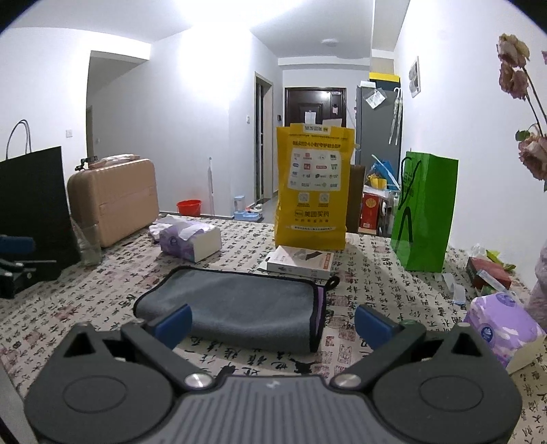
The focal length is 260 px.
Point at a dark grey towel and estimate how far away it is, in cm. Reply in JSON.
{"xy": [245, 310], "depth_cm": 39.1}
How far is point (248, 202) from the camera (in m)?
3.610
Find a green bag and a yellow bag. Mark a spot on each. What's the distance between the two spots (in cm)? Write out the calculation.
Green bag: at (422, 224), depth ≈ 48.9 cm
Yellow bag: at (314, 154), depth ≈ 51.8 cm
Offset in the image plane ≈ 28.1 cm
Depth offset = 51.8 − 48.9 = 2.9 cm
Straight-line distance = √(offset in the image plane² + depth offset²) = √(28.1² + 2.9²) = 28.2 cm
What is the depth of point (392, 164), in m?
2.702
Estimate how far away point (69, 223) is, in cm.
50.9
